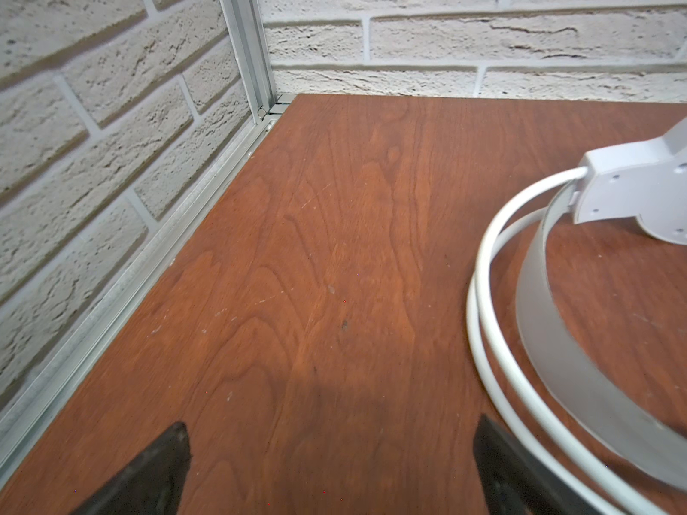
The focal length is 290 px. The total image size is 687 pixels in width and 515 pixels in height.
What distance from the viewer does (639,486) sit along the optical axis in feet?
0.40

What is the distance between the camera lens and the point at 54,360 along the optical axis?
0.737ft

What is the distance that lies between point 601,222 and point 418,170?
14.0cm

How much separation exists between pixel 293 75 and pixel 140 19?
20.5 centimetres

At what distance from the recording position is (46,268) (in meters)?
0.21

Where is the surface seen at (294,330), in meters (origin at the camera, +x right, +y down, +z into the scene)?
(-0.031, 0.043, 0.179)

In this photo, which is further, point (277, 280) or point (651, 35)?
point (651, 35)

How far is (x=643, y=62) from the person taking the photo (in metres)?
0.33

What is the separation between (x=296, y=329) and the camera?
0.18m

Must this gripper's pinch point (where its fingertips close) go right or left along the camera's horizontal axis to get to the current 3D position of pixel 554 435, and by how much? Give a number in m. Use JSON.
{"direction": "right", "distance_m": 0.078}

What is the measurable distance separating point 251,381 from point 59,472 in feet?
0.34

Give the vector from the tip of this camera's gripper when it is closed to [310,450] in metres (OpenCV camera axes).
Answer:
(-0.012, 0.034, 0.046)

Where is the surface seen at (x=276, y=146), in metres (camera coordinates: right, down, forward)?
(-0.075, -0.113, 0.320)

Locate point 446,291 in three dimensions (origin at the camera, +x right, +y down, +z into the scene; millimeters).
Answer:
(66, 21, 189)

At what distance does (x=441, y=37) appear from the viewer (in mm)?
353

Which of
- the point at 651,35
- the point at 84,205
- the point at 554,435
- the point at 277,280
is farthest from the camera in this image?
the point at 651,35

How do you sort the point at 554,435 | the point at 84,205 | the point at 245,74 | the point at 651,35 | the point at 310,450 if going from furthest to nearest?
the point at 245,74, the point at 651,35, the point at 84,205, the point at 310,450, the point at 554,435

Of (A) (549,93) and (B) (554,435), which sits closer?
(B) (554,435)

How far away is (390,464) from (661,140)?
8.51 inches

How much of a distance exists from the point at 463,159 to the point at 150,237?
32.1 cm

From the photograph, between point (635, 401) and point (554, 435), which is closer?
point (554, 435)

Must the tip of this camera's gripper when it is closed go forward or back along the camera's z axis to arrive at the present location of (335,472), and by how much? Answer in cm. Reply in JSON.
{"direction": "forward", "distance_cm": 4.0}

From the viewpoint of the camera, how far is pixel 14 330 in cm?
19.9

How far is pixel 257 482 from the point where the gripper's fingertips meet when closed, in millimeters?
70

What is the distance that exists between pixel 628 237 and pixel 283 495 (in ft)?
0.86

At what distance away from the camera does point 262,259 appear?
0.718ft

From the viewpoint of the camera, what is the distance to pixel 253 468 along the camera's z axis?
135mm
